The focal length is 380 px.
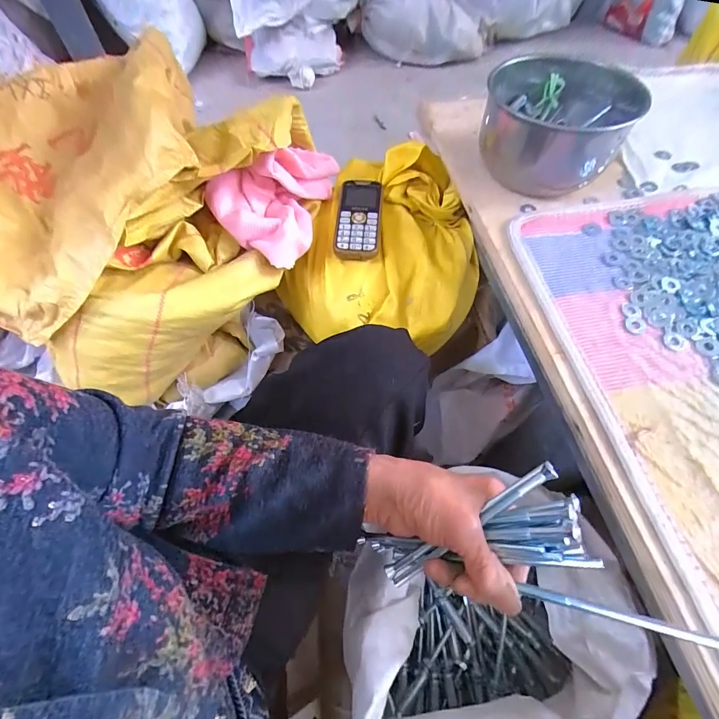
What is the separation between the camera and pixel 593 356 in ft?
1.125

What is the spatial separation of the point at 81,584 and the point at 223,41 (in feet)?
5.061

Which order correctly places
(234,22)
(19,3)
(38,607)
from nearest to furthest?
(38,607) < (234,22) < (19,3)

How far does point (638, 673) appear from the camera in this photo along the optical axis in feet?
1.080

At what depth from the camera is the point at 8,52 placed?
1.187 meters

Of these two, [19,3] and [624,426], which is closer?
[624,426]

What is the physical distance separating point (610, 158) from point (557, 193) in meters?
0.061

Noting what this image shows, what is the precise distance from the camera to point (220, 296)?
0.431 meters

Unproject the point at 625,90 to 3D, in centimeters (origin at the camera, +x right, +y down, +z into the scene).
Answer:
(31.8, -32.3, 45.5)

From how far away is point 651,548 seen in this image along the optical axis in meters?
0.274

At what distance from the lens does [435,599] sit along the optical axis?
1.413ft

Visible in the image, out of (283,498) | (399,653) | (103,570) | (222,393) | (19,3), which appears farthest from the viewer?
(19,3)

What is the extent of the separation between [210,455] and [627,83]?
611mm

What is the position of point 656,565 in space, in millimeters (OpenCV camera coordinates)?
(211, 147, 271)

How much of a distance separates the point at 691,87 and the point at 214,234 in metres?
0.809

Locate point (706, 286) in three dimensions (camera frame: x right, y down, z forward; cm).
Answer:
(34.2, -7.2, 37.4)

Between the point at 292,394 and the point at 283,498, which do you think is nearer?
the point at 283,498

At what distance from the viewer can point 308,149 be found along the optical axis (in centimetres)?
51.5

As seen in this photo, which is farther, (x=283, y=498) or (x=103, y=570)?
(x=283, y=498)

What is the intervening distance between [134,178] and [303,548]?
1.221 feet

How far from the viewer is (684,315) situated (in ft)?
1.188

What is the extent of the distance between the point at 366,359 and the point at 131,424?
0.658ft

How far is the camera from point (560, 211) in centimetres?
44.8
